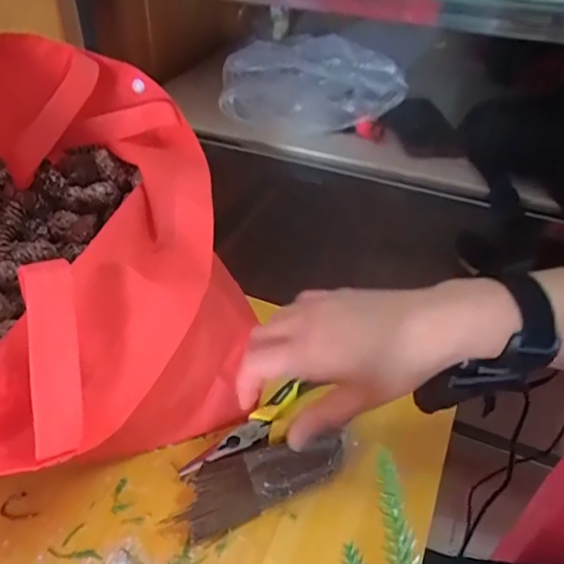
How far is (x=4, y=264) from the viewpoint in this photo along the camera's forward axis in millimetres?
415

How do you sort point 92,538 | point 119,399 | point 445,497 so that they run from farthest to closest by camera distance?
1. point 445,497
2. point 92,538
3. point 119,399

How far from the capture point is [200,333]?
0.390 m

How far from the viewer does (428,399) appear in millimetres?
337

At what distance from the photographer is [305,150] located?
2.291 feet

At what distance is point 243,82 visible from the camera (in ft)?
2.319

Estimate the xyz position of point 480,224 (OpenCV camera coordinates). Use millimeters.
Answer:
(243, -70, 657)

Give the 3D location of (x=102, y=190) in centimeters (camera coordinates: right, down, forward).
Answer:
(-15.7, -8.0, 46.7)

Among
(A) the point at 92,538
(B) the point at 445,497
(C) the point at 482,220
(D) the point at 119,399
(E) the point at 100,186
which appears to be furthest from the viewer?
(B) the point at 445,497

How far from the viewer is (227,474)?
0.364 meters

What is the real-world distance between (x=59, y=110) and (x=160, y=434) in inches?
11.48

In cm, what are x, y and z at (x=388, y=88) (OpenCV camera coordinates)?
(13.8, -25.2, 69.5)

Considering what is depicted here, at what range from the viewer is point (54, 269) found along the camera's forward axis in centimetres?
27.6

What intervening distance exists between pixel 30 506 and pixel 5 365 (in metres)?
0.139

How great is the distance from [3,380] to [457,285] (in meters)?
0.257

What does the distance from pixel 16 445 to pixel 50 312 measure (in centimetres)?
8.1

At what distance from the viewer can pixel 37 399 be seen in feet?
0.861

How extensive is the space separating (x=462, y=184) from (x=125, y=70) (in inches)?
15.33

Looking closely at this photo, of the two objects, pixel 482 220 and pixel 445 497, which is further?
pixel 445 497

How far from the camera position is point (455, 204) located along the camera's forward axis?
2.065ft

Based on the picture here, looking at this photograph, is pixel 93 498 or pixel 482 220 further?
pixel 482 220

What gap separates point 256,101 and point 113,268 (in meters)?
0.459
